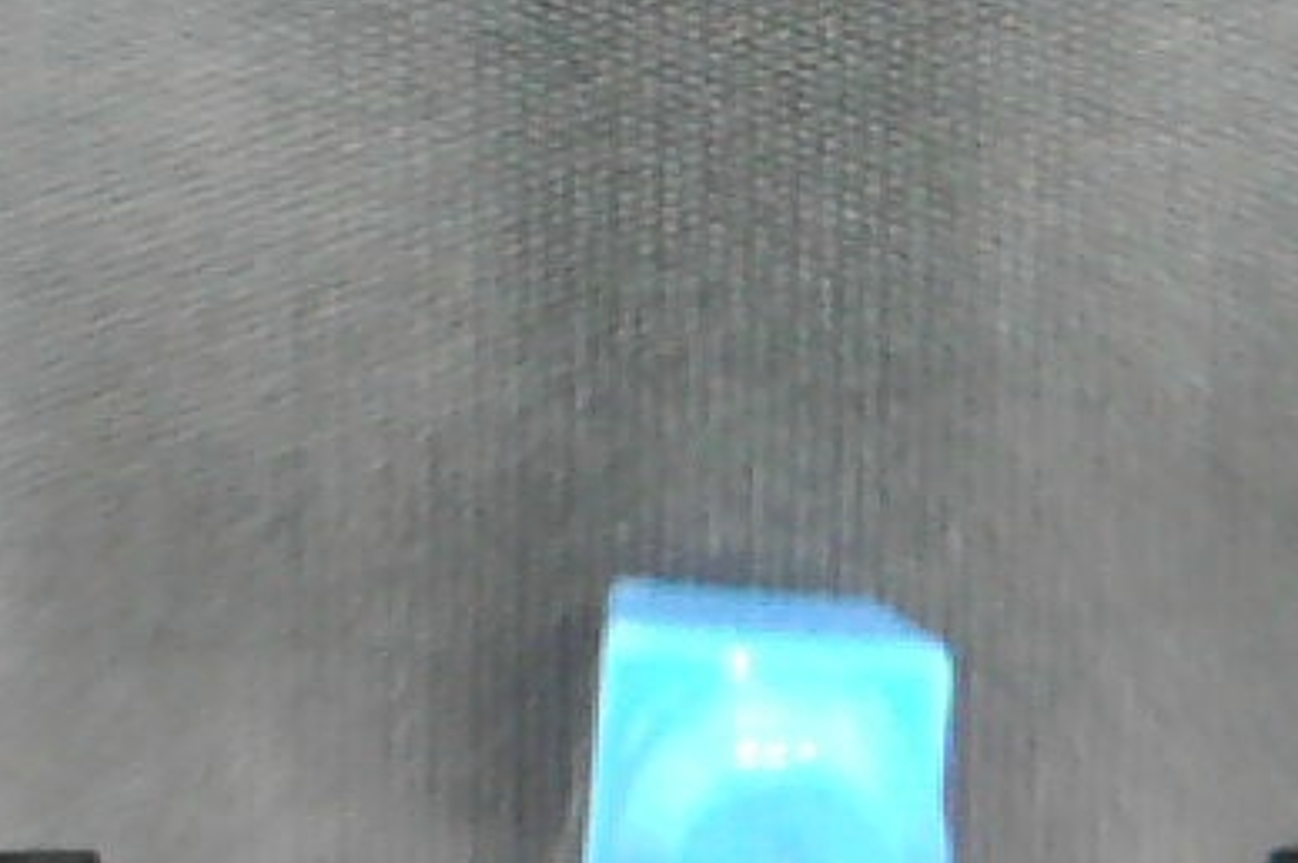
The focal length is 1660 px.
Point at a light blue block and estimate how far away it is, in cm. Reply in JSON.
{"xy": [767, 817], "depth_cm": 13.7}
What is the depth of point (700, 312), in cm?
17.9
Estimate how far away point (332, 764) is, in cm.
18.0
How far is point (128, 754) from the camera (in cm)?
17.9
